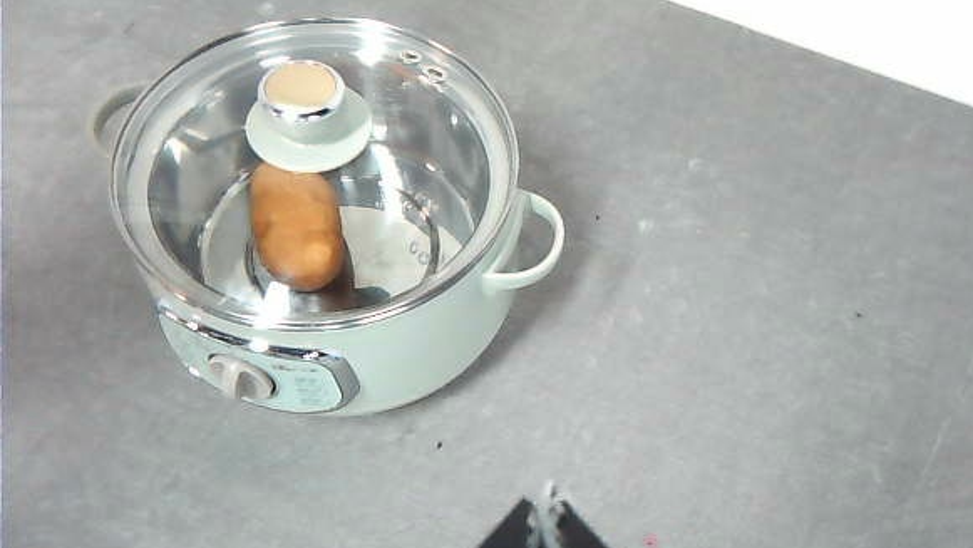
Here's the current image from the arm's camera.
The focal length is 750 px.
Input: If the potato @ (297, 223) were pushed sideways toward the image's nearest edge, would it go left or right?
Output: left
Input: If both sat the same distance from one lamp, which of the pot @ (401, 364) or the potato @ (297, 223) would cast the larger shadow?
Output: the pot
